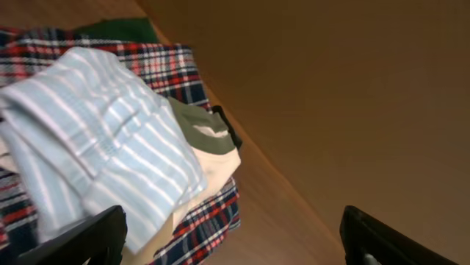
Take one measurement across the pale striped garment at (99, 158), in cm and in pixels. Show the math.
Real size ≈ 13.2 cm
Opposite edges: (53, 65), (142, 245)
Size in the image = √((142 - 53)² + (245 - 65)²) = 201 px
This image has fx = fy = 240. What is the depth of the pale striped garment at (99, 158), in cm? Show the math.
Distance = focal length · real size / size in the image = 240 · 13.2 / 201 = 15.8 cm
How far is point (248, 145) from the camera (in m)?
0.446
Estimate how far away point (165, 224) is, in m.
0.193
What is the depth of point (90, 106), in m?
0.155
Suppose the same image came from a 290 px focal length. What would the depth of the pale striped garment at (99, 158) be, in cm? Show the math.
Distance = focal length · real size / size in the image = 290 · 13.2 / 201 = 19.0 cm
